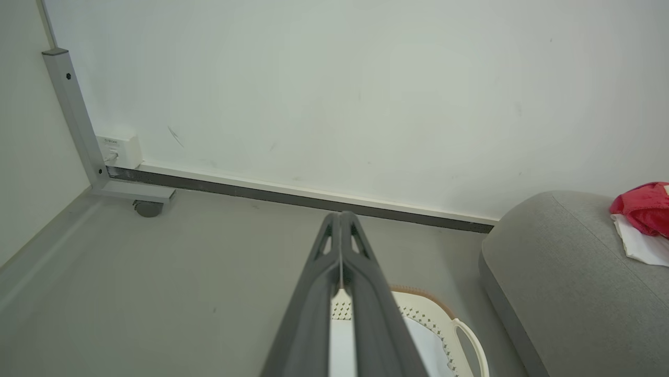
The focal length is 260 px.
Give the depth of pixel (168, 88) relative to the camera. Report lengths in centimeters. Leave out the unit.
61.1
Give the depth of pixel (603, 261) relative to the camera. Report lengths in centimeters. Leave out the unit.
41.8
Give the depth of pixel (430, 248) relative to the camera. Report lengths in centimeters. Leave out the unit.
81.3
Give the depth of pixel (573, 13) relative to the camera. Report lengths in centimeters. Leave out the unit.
53.0
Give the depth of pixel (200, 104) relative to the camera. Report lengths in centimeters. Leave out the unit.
63.9
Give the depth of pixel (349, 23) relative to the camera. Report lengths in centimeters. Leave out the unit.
54.5
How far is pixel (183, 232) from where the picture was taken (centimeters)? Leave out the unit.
65.8
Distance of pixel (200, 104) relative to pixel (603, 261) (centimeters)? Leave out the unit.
90.6
